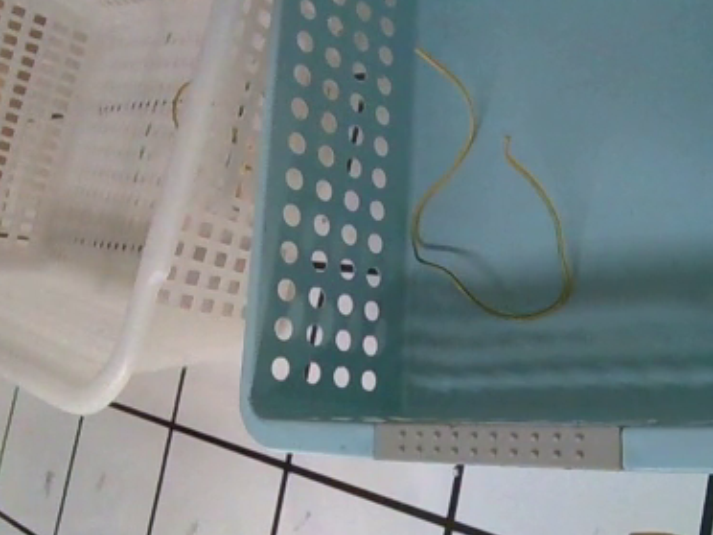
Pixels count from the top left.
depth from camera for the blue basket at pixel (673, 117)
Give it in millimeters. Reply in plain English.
The depth of the blue basket at pixel (673, 117) is 270 millimeters.

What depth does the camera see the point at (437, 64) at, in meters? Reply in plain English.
The point at (437, 64) appears at a camera distance of 0.353 meters.

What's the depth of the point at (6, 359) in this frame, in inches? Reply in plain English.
The point at (6, 359) lies at roughly 14.0 inches from the camera.

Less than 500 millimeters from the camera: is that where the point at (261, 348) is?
Yep.

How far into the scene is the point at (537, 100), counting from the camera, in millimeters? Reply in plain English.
The point at (537, 100) has a depth from the camera of 313 millimeters.

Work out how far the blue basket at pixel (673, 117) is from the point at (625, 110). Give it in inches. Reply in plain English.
From the blue basket at pixel (673, 117) to the point at (625, 110) it is 0.8 inches.

